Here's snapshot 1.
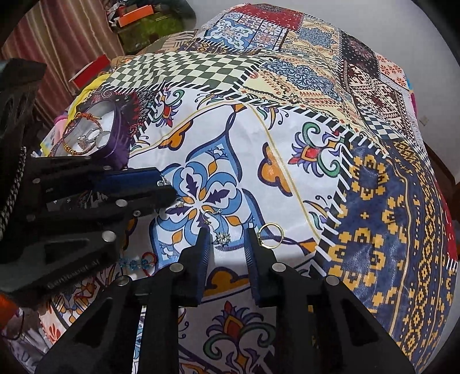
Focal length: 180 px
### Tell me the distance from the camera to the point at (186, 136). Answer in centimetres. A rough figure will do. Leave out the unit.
15

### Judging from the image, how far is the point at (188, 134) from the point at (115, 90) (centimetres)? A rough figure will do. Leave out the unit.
19

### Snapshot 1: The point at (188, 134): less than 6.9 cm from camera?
No.

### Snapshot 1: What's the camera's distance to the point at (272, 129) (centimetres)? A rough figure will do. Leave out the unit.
13

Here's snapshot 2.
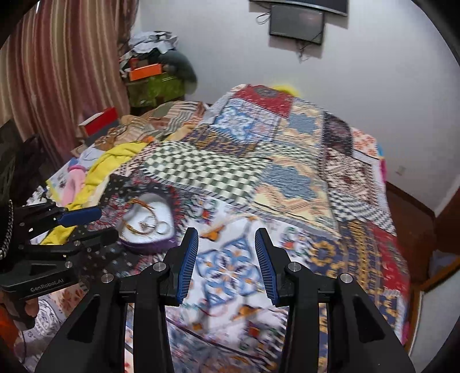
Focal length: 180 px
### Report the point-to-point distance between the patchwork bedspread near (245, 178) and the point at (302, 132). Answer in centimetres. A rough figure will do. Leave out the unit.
39

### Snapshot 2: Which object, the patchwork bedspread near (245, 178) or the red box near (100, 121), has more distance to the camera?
red box

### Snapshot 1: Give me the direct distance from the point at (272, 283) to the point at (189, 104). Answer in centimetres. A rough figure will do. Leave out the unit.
16

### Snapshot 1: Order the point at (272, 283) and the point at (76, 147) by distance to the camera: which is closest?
point at (272, 283)

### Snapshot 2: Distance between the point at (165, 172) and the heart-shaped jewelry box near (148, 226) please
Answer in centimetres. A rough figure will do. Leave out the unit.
14

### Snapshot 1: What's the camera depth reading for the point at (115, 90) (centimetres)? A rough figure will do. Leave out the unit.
21

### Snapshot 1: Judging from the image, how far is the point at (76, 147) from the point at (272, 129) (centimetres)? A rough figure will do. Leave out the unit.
20

